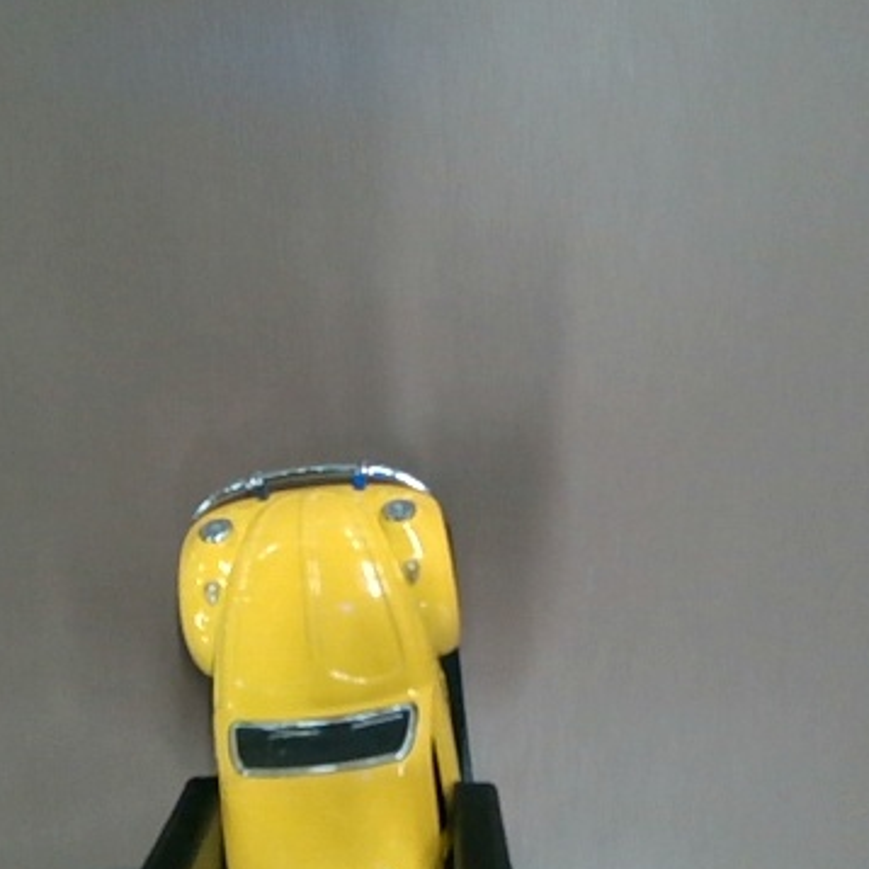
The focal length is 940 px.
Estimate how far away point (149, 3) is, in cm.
16.1
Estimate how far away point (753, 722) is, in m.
0.18
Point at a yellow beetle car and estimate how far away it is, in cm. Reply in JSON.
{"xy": [319, 581], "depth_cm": 14.7}
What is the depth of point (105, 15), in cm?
16.1
